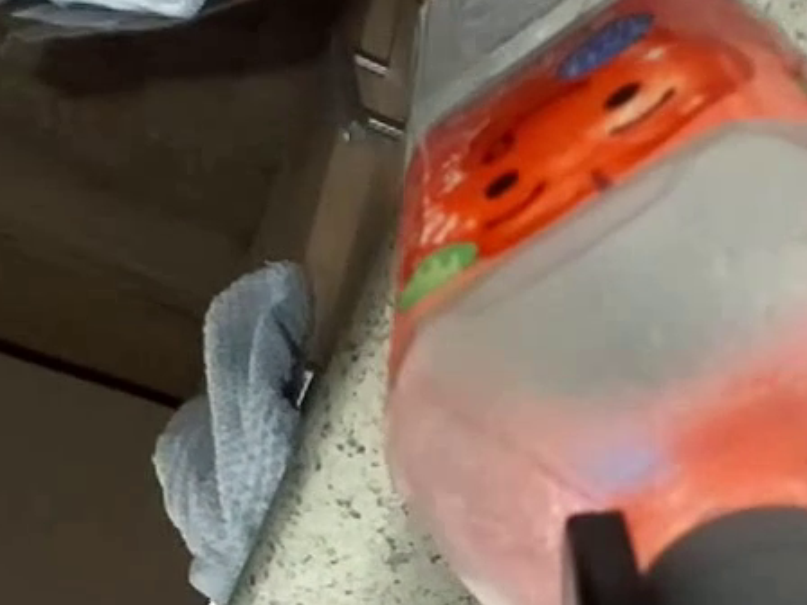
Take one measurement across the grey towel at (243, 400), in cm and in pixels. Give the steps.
Actual size ≈ 14.0 cm
Opposite edges: (187, 549), (295, 266)
Size in the image = √((295 - 187)² + (549 - 266)²) = 303 px
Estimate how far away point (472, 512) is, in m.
0.19
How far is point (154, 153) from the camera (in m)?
1.24
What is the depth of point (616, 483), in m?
0.18
